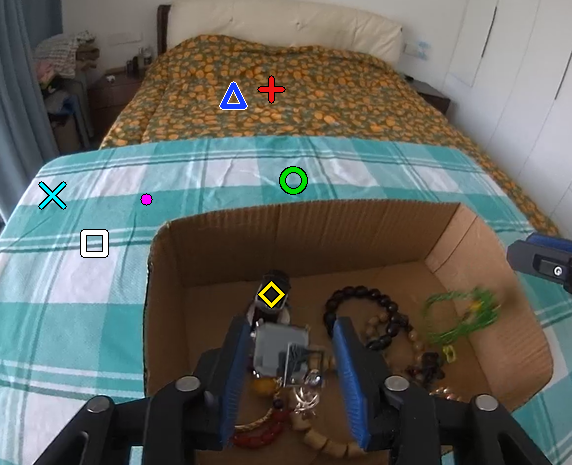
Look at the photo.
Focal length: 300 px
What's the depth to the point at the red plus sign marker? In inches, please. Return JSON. {"estimate_in": 59.0}
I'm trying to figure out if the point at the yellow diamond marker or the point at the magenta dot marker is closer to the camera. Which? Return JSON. {"estimate": "point at the yellow diamond marker"}
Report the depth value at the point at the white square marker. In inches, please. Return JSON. {"estimate_in": 12.1}
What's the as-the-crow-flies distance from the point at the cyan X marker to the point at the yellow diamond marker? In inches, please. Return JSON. {"estimate_in": 15.7}
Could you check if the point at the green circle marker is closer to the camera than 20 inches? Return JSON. {"estimate": true}
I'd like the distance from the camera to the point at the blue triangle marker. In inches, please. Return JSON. {"estimate_in": 55.4}
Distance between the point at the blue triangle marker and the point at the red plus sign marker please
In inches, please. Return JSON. {"estimate_in": 8.6}
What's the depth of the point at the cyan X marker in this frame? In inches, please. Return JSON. {"estimate_in": 14.3}
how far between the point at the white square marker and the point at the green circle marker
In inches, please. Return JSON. {"estimate_in": 10.8}
